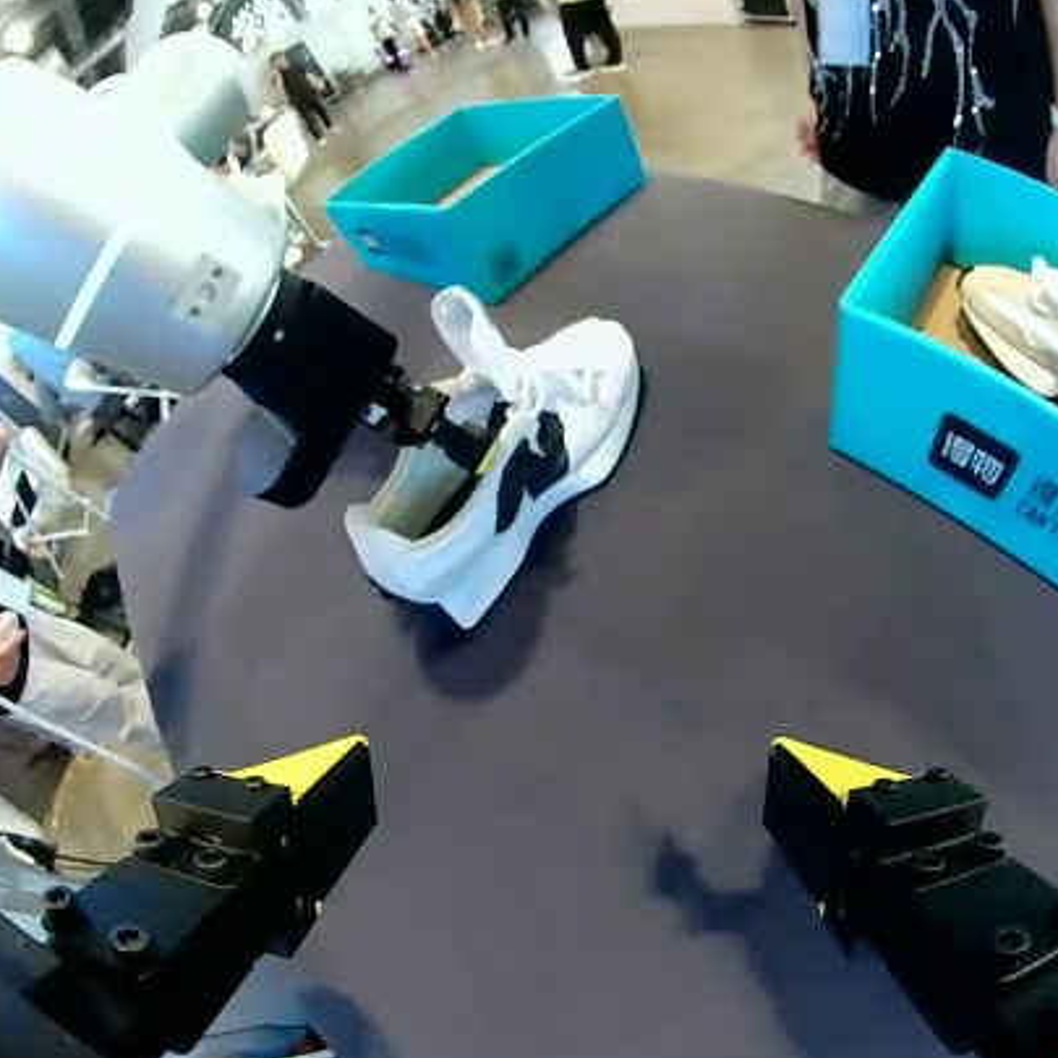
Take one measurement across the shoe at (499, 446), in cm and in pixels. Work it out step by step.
Actual span ≈ 20.8 cm
Edge pixels: (434, 601), (543, 344)
Span in pixels = √((543 − 434)² + (601 − 344)²) = 279 px
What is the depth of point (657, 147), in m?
2.20
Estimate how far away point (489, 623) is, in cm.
41.3
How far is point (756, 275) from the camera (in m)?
0.49
